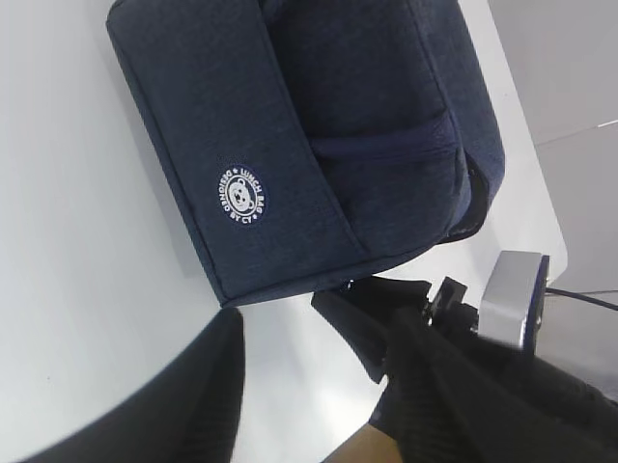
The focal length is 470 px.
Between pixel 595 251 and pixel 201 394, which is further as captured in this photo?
pixel 595 251

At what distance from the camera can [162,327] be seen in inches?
12.96

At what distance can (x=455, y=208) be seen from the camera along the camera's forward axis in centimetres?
23.0

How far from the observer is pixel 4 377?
10.56 inches

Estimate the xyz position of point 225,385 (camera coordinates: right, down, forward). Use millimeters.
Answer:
(-17, 34, 95)

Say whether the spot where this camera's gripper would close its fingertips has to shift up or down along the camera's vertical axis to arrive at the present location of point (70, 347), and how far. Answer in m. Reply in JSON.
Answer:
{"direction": "down", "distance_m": 0.049}

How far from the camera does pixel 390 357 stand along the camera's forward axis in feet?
0.379

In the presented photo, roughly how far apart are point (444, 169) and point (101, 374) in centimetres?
24.1

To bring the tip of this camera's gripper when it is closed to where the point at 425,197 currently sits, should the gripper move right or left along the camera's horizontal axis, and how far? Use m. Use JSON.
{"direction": "right", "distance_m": 0.053}

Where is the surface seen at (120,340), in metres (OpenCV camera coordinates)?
(-0.123, 0.081, 0.310)

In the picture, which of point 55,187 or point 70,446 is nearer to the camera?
point 70,446

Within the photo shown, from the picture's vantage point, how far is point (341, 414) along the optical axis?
0.418 m

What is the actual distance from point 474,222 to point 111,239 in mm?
234

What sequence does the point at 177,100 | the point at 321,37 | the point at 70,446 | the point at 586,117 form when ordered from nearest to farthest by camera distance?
the point at 70,446 → the point at 321,37 → the point at 177,100 → the point at 586,117

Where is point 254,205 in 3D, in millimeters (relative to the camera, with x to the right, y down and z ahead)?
(-31, -6, 269)

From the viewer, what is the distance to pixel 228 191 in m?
0.277

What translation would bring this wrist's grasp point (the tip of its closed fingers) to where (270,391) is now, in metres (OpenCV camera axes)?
(-0.032, 0.107, 0.256)

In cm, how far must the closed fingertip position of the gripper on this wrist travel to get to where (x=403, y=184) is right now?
12.3

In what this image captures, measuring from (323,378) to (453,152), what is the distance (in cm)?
26.4

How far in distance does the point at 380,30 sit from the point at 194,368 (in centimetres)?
16.8

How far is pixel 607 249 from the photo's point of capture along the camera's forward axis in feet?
2.676

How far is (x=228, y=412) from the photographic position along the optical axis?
0.327 ft

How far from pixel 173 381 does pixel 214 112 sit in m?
0.202

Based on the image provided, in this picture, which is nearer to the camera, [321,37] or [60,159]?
[321,37]

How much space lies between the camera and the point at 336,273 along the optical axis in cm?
26.2

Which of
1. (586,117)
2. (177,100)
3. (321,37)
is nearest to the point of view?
(321,37)

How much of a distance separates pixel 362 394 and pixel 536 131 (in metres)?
0.604
